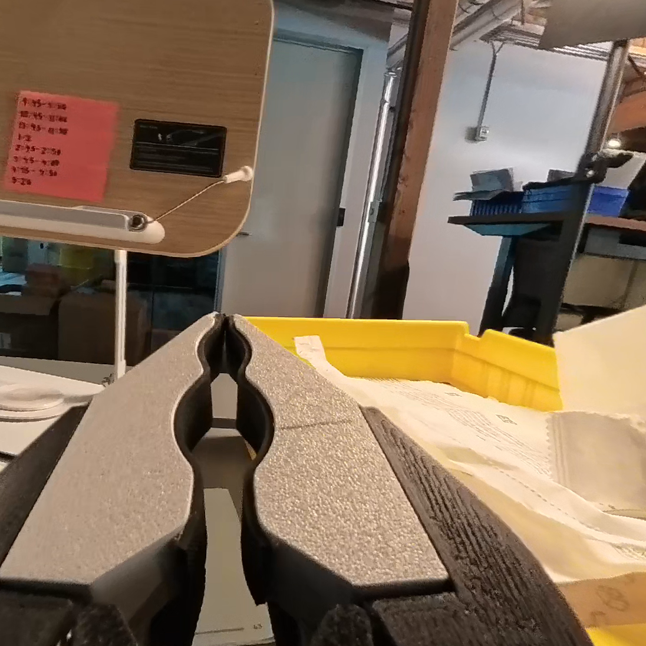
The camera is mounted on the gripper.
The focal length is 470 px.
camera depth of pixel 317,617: 3 inches.
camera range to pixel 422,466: 3 inches.
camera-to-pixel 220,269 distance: 156 inches.
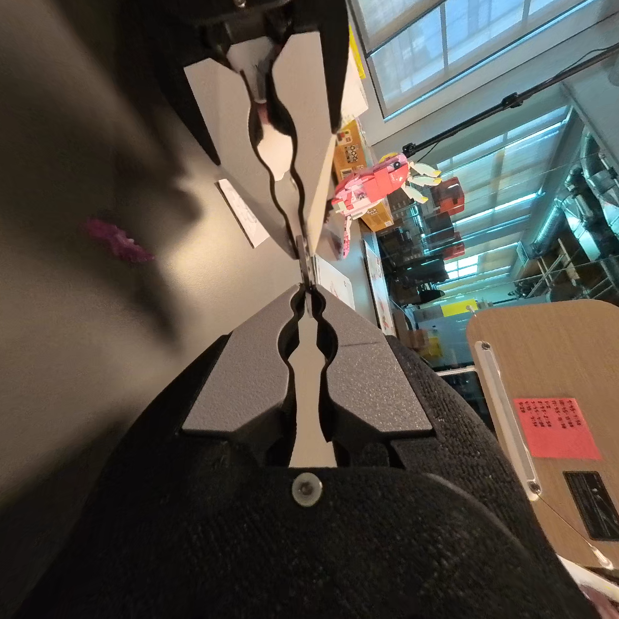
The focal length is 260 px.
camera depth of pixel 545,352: 16 inches.
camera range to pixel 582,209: 132 inches.
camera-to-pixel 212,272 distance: 7 inches.
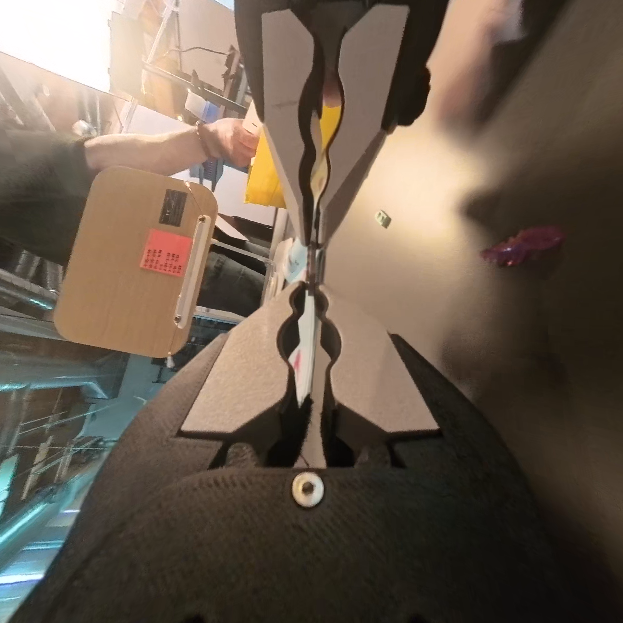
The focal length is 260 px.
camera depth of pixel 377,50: 4 inches.
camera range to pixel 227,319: 36 inches.
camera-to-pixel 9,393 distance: 125 inches.
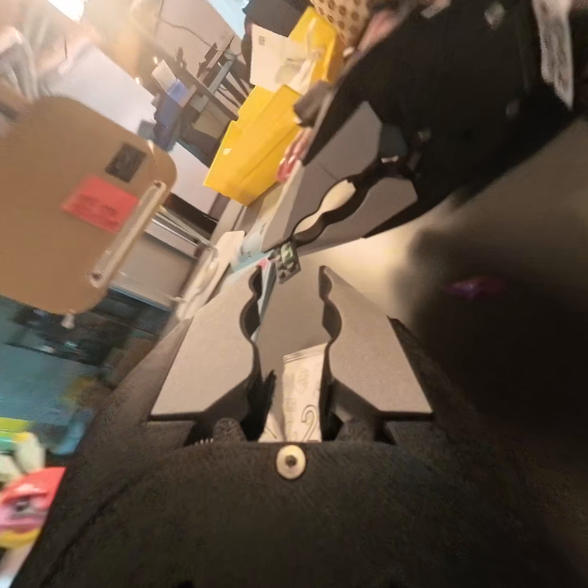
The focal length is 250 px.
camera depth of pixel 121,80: 172 inches.
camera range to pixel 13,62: 95 inches.
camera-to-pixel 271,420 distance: 8 inches.
